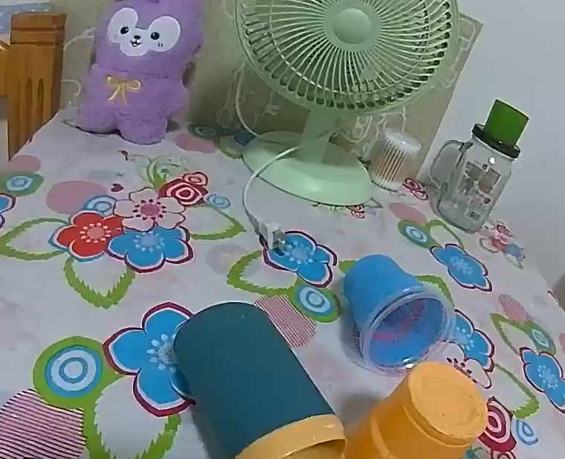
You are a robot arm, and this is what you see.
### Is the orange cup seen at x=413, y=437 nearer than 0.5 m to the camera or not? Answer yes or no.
Yes

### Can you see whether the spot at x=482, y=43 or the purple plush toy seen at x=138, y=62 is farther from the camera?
I'd go with the spot at x=482, y=43.

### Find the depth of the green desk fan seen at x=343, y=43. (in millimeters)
412 mm, roughly.

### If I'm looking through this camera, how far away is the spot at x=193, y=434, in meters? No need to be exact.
Its depth is about 0.25 m.

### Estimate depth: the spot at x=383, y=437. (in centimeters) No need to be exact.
Depth: 23 cm.

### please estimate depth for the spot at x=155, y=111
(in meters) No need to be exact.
Close to 0.54 m.

